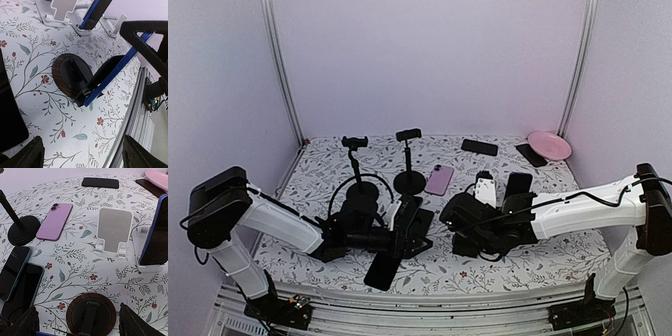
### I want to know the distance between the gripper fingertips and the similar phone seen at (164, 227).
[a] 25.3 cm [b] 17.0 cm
b

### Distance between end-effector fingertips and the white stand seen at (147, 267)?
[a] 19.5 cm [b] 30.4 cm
a

